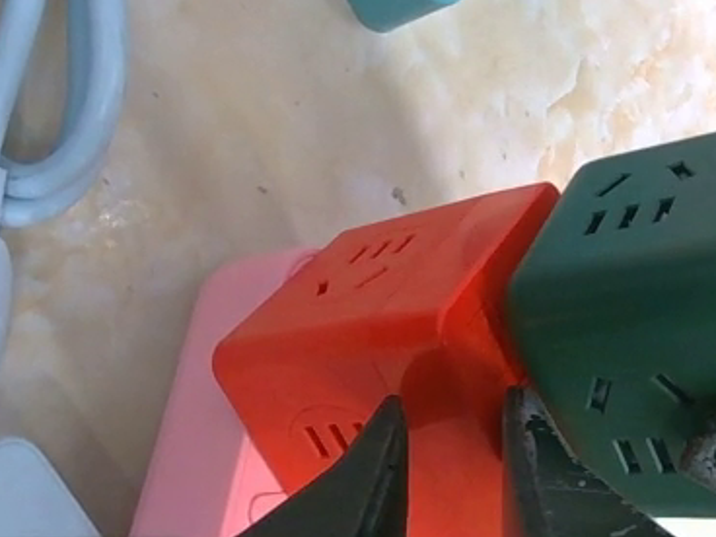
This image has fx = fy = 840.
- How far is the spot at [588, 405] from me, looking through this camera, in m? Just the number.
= 0.142
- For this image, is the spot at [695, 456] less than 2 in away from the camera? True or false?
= False
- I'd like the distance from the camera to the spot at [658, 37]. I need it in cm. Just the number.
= 32.0
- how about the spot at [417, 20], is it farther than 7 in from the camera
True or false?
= True
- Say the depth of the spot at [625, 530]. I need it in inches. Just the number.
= 3.2
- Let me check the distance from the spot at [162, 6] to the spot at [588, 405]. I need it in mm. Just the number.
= 145
